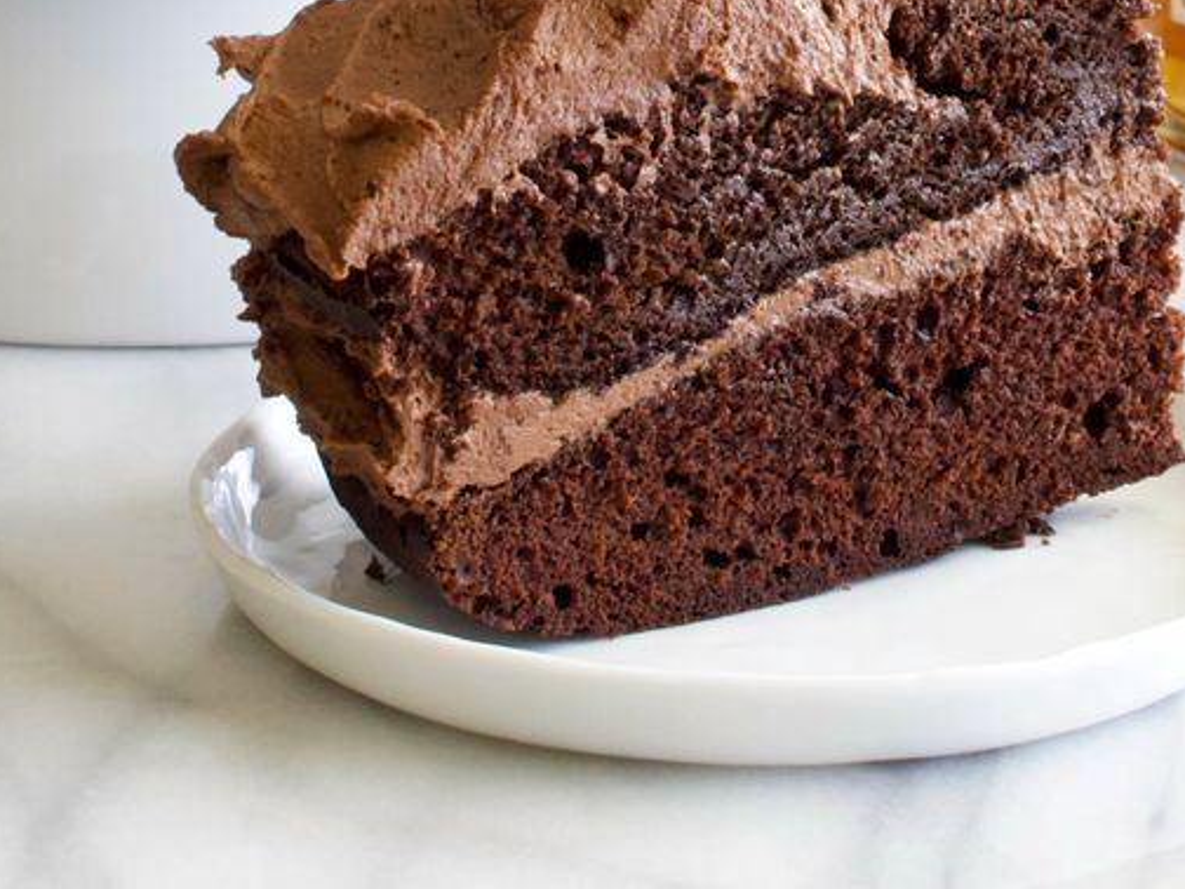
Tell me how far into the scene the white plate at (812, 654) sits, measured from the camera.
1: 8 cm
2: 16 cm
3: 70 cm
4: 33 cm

3

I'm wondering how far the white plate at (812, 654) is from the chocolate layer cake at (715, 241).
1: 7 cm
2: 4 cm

1

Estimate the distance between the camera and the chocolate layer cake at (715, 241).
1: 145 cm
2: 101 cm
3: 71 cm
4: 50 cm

3

